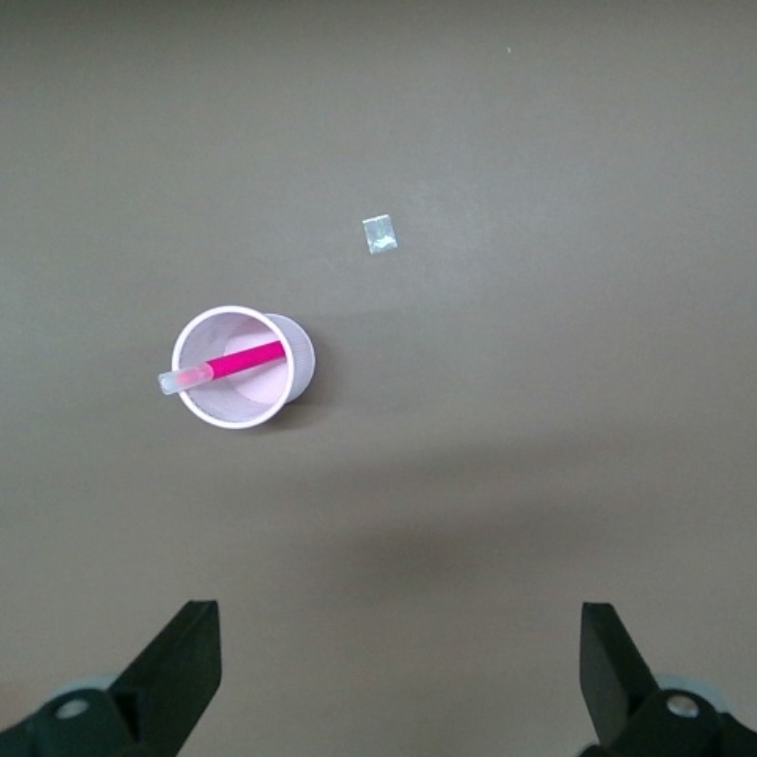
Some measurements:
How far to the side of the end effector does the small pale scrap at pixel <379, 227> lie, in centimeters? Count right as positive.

-4.4

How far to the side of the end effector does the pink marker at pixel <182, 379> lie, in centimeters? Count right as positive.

-17.7

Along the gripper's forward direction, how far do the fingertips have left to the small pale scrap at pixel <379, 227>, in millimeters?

379

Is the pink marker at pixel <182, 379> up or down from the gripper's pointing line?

up

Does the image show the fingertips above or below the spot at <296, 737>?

Above.

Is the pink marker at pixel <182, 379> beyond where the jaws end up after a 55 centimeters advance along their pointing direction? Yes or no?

No.

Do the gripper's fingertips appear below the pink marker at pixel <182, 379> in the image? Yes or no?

Yes.

